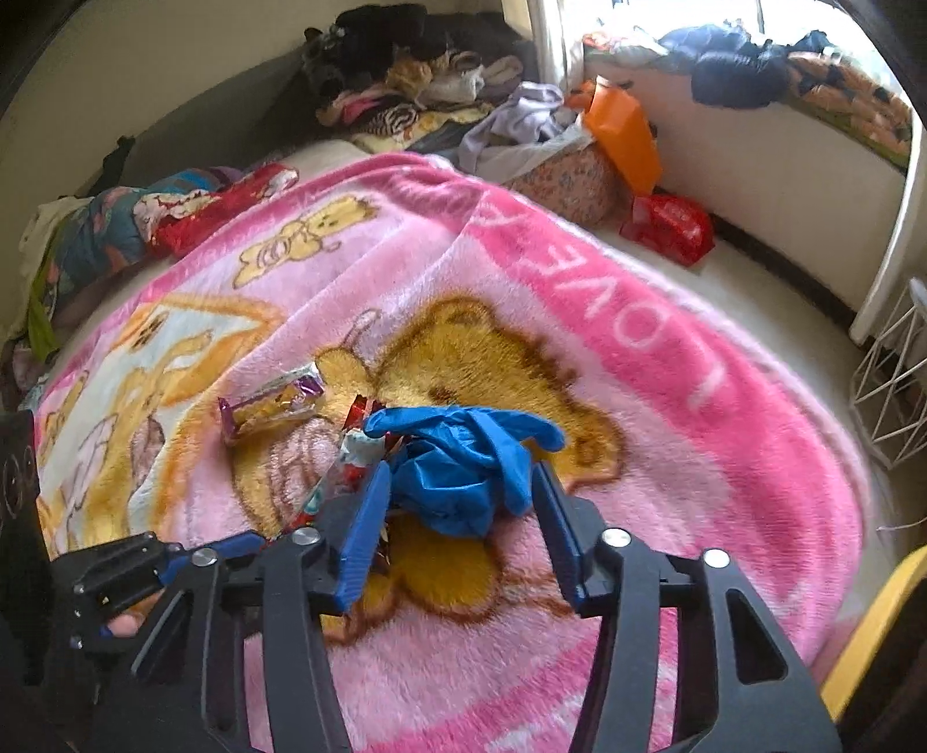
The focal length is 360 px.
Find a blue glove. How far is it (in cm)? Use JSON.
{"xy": [464, 464], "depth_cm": 13.2}
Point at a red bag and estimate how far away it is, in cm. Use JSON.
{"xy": [672, 226], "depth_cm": 98.7}
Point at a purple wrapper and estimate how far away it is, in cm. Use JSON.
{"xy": [267, 406], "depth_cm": 18.6}
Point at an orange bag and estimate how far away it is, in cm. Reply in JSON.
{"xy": [623, 139], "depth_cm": 93.1}
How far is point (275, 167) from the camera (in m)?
0.921
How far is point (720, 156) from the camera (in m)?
0.834
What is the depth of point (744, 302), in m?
0.855
